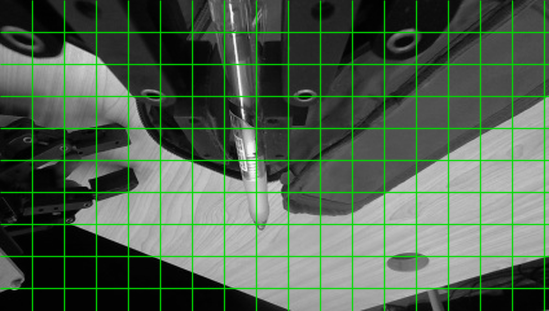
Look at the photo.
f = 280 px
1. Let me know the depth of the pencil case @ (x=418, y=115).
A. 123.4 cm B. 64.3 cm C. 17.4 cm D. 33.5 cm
C.
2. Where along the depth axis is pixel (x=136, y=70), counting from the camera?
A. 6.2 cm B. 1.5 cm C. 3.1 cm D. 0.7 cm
A.
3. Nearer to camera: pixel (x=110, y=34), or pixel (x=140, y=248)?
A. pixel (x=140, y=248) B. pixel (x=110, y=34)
B.
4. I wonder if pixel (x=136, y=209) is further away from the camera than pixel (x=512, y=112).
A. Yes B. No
A.
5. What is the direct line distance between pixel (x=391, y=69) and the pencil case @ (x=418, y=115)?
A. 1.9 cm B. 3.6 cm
B.
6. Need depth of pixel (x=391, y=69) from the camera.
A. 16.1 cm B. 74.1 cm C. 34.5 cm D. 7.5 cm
A.
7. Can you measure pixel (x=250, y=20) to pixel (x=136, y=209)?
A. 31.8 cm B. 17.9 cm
A.
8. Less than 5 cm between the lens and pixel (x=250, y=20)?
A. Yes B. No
B.
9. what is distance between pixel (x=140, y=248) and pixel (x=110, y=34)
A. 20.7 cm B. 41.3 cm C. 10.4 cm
B.
